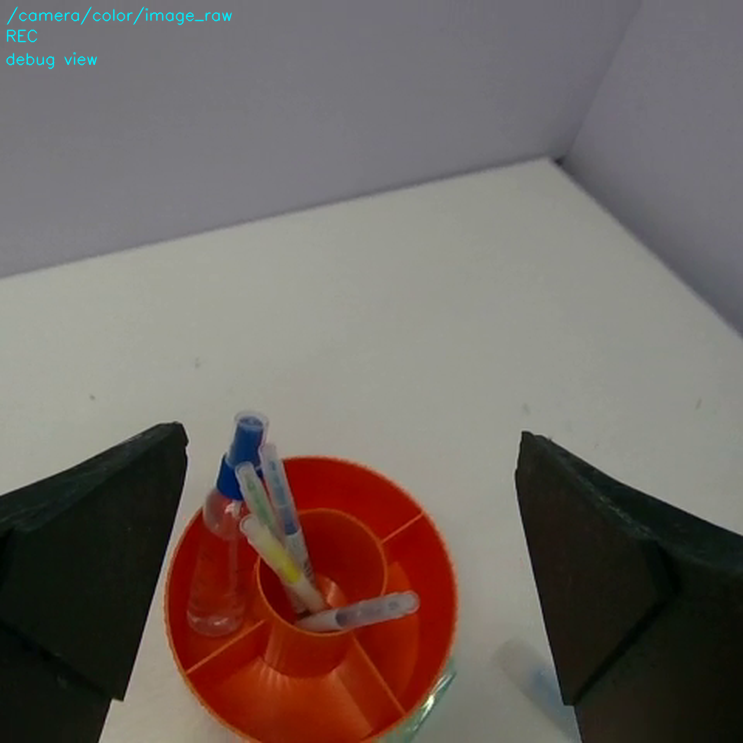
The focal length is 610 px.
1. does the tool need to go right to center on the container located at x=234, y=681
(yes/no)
no
